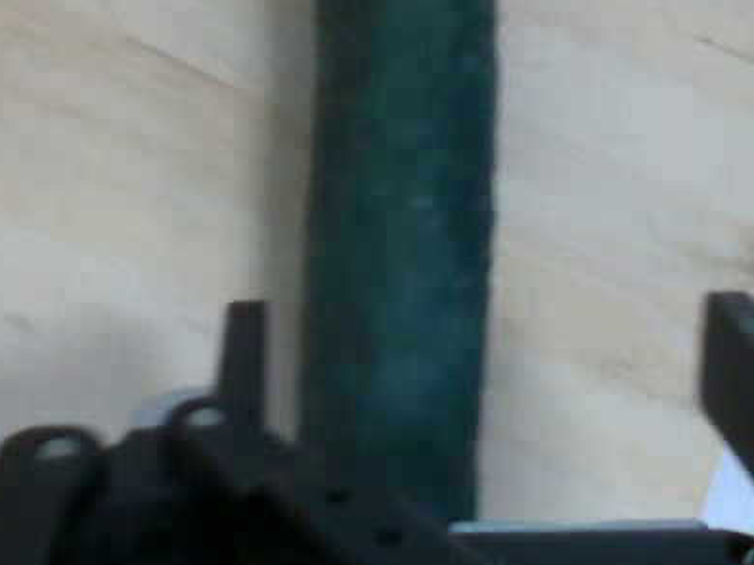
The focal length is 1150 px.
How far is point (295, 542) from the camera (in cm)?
11.3
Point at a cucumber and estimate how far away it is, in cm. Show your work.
Pixel: (402, 142)
Opposite edges: (315, 130), (493, 137)
Size in pixels = sqrt((493 - 315)^2 + (137 - 130)^2) = 178 px
Physical size: about 3.7 cm
Depth = focal length * physical size / size in pixels = 1150 * 3.7 / 178 = 23.9 cm
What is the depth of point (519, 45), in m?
0.275
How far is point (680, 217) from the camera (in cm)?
26.8
